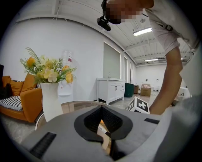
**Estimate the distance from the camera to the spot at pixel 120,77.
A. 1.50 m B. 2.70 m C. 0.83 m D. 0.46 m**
B

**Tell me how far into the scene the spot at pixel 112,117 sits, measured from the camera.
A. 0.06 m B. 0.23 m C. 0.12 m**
A

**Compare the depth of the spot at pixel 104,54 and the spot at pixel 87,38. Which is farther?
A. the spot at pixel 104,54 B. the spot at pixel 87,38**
A

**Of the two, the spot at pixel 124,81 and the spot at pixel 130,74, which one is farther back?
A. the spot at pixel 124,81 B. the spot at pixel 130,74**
B

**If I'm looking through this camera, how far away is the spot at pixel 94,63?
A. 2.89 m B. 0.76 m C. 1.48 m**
C

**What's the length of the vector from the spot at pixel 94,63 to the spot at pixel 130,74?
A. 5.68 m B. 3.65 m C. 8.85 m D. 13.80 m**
B

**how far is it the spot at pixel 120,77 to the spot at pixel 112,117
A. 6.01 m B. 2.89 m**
B

